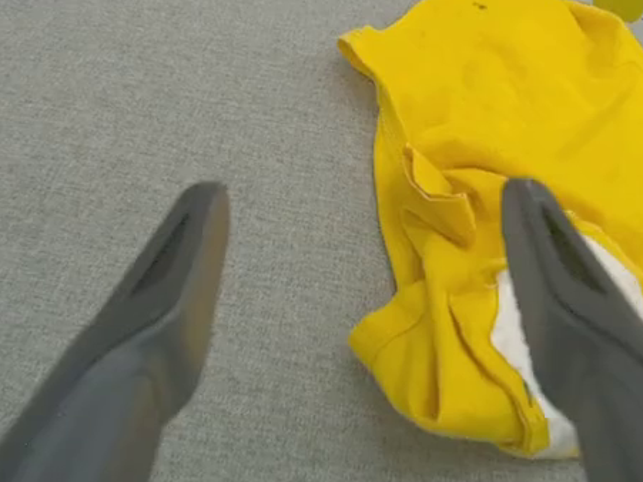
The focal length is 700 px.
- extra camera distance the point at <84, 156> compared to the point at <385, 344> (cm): 5.4
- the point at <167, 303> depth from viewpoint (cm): 8.7
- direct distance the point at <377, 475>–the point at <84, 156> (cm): 15.3
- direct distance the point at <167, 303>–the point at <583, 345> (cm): 5.0
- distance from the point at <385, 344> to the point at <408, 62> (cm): 16.2
